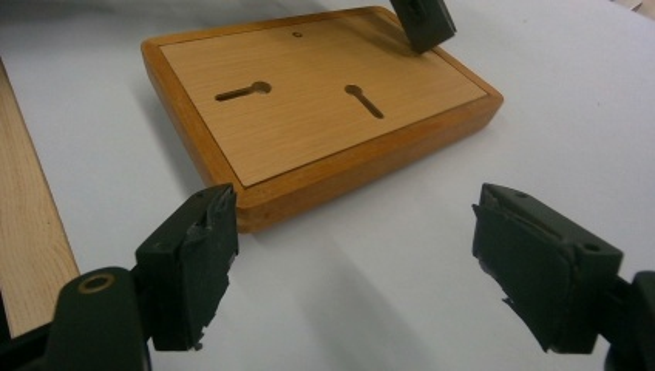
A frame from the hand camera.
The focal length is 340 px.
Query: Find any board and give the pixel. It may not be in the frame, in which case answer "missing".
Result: (325,99)
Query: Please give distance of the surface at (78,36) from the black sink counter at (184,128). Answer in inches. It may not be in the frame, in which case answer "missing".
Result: missing
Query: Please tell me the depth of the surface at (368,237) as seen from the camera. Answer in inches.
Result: 6.2in
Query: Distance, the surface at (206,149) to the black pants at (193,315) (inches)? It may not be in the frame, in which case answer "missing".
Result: missing
